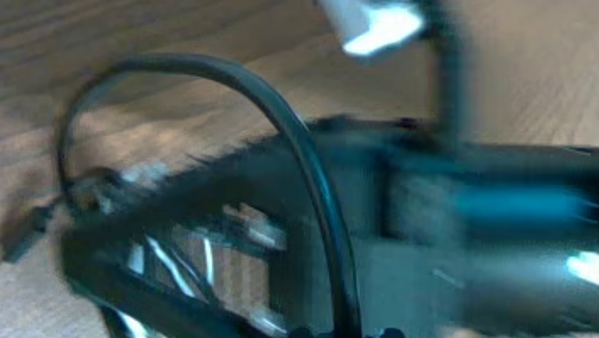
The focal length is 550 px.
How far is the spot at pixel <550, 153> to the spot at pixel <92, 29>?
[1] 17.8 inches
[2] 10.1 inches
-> 2
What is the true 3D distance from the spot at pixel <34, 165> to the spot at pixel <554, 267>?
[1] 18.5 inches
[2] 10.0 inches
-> 2
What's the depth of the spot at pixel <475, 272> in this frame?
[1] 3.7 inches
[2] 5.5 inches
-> 2
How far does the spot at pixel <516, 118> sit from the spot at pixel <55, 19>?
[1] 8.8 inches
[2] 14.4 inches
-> 2
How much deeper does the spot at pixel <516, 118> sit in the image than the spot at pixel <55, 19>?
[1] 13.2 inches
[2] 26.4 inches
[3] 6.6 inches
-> 3
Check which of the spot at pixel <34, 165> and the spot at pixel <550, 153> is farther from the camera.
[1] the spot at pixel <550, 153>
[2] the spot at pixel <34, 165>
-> 2
